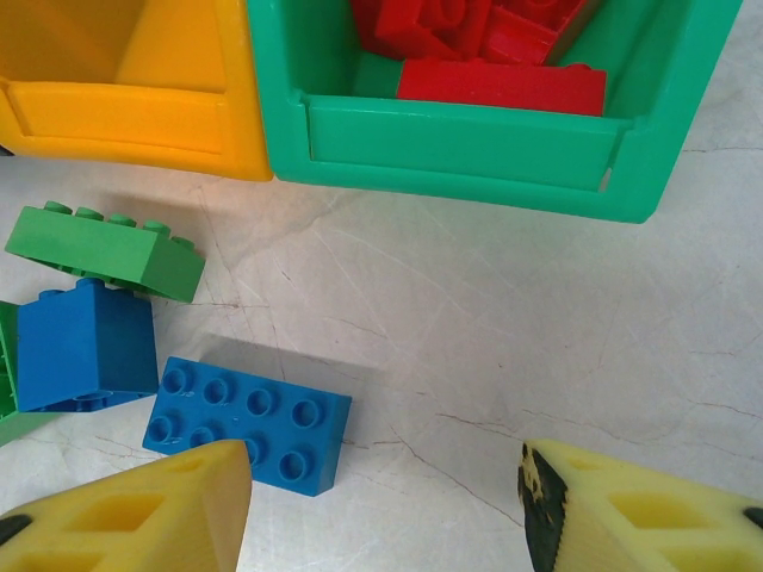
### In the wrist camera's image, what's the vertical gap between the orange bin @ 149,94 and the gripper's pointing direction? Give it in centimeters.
6.1 centimetres up.

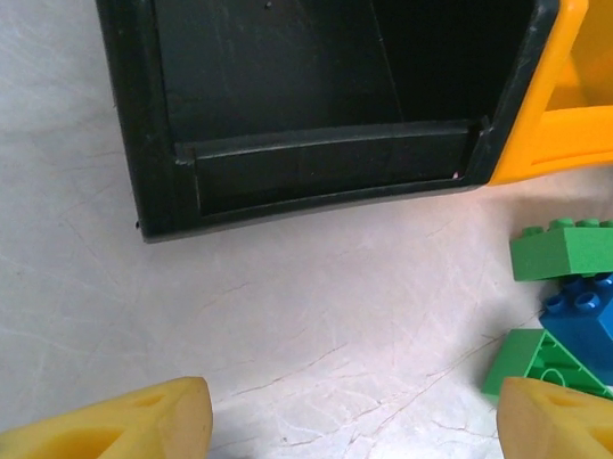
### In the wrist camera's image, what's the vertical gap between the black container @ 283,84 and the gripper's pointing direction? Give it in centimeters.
4.8 centimetres up.

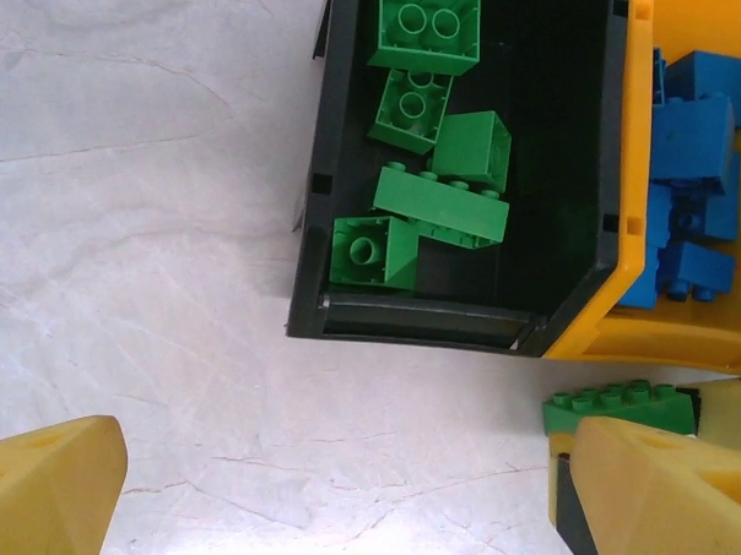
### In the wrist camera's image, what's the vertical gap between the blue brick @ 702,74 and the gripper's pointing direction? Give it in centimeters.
5.2 centimetres up.

